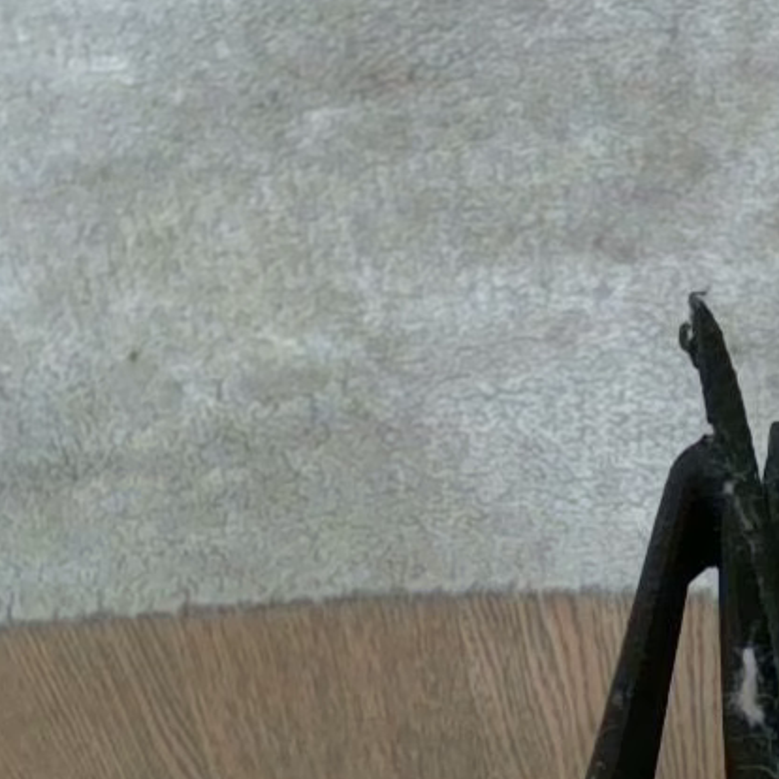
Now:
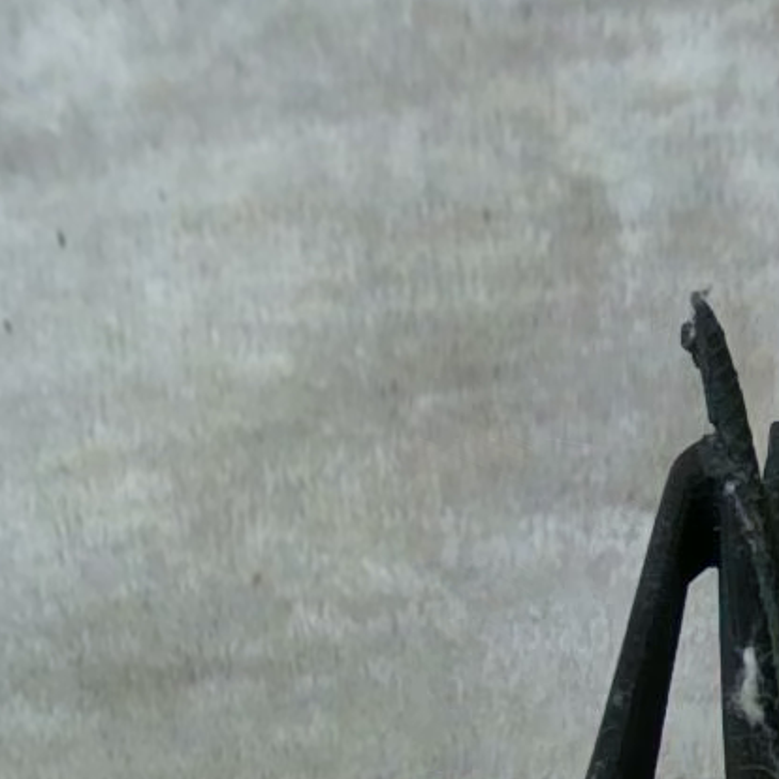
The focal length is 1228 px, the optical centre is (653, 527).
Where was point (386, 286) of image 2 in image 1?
out of view
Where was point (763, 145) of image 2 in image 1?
out of view
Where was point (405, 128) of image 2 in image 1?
out of view
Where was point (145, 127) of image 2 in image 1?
out of view
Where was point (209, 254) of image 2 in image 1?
out of view
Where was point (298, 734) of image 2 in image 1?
[213, 537]
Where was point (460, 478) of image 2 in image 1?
[375, 222]
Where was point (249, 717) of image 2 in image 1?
[151, 520]
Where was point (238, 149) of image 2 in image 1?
out of view
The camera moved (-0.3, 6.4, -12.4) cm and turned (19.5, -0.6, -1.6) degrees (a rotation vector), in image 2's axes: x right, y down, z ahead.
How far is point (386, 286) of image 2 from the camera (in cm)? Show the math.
Same point in image 1: out of view, so can't triangulate
Depth ≈ 57.0 cm
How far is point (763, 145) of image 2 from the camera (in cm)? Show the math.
Same point in image 1: out of view, so can't triangulate
Depth ≈ 55.9 cm
